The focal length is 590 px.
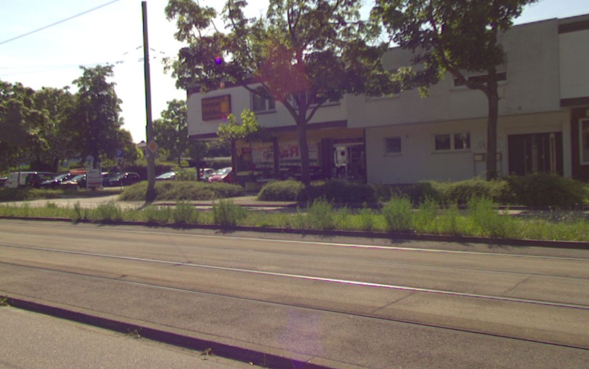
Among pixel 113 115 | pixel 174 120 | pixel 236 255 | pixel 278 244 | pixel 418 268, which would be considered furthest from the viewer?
pixel 174 120

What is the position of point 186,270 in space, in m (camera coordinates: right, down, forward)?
(-1.70, 1.29, 9.03)

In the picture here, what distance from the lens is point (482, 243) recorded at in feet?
34.8

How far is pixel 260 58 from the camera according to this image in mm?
24176

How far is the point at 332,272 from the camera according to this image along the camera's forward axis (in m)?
8.42

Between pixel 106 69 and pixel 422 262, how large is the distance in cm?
4122

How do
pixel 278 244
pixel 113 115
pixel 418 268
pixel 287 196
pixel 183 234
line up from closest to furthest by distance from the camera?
pixel 418 268 → pixel 278 244 → pixel 183 234 → pixel 287 196 → pixel 113 115

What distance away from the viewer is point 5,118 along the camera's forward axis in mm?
38487

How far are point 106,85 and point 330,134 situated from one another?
63.7ft

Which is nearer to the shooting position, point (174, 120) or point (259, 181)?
point (259, 181)

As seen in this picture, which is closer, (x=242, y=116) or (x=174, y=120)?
(x=242, y=116)

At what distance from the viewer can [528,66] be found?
26.7 m

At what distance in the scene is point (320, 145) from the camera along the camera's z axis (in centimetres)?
4160

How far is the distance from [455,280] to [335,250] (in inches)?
131

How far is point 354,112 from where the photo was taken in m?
31.4

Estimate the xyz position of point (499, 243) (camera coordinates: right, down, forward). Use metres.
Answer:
(3.42, 0.97, 10.44)

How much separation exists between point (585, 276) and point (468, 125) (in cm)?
2331

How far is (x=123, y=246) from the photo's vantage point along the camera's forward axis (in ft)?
39.3

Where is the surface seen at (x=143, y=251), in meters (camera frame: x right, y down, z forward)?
(-2.89, 1.25, 10.98)

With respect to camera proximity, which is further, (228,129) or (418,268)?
(228,129)

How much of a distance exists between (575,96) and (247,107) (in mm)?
17473

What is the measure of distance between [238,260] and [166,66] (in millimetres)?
17700

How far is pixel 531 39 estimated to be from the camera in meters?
26.6
